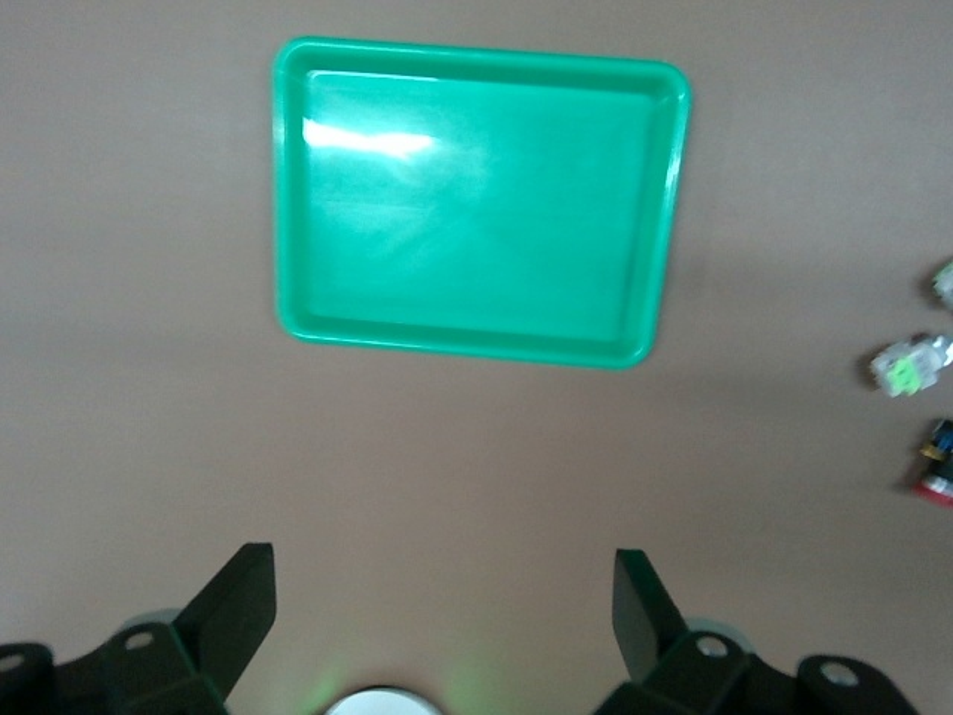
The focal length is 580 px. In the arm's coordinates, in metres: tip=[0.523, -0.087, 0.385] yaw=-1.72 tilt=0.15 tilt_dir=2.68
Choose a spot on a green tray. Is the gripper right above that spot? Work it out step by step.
Green tray: pixel (474, 200)
Going straight down, the gripper lands at: (488, 337)
Error right in the image ≈ -0.011 m
Error up in the image ≈ 0.123 m
Image right, in the arm's axes = (cos(yaw), sin(yaw)) = (cos(-1.72), sin(-1.72)) = (-0.149, -0.989)
Image up, in the arm's axes = (-sin(yaw), cos(yaw)) = (0.989, -0.149)
Move = error right × image right + error up × image up = -0.011 × (-0.149, -0.989) + 0.123 × (0.989, -0.149) = (0.123, -0.007) m
Goal = tip + move = (0.523, -0.087) + (0.123, -0.007) = (0.646, -0.094) m
Distance to move = √(0.123² + (-0.007)²) = 0.123 m
Lined up (within 0.02 m)? 0.123 ≥ 0.02, so no
